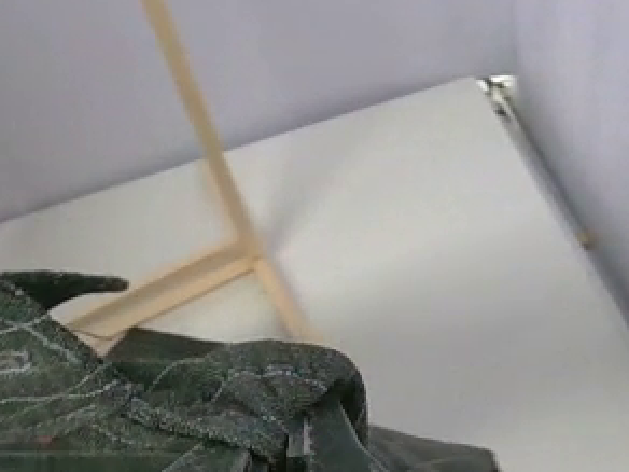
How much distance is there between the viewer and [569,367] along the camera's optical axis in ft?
2.15

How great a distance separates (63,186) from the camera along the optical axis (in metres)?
0.88

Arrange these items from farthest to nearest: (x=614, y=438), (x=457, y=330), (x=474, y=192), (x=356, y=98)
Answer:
(x=356, y=98) > (x=474, y=192) > (x=457, y=330) > (x=614, y=438)

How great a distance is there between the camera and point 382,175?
0.82 m

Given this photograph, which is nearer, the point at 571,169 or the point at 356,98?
the point at 571,169

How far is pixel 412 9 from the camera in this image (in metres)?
0.82

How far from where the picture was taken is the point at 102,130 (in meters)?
0.84

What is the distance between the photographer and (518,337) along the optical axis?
680 millimetres

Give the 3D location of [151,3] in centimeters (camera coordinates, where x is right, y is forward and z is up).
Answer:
(-10.5, 55.8, 14.9)

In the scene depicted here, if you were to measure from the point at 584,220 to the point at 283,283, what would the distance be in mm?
287

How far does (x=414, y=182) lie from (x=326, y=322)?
173mm

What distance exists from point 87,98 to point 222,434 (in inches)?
29.20

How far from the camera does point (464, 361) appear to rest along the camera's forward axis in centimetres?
67.6

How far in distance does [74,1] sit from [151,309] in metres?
0.27

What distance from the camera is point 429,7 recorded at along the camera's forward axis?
0.82m

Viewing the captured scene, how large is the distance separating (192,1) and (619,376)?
479 mm

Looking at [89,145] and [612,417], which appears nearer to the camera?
[612,417]

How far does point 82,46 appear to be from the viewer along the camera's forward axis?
30.32 inches

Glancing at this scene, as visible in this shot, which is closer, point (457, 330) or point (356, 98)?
point (457, 330)

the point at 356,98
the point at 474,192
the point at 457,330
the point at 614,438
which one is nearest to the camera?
the point at 614,438

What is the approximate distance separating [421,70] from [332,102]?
9.5 centimetres

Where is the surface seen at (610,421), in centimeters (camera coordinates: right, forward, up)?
(22.1, 62.0, -13.8)

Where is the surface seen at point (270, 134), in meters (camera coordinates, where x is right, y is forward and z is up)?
(-0.046, 0.891, 0.104)
